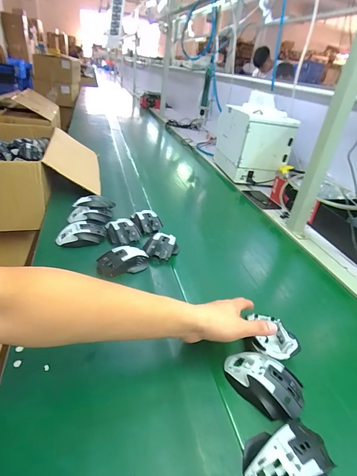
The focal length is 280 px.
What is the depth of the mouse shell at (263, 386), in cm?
41.5
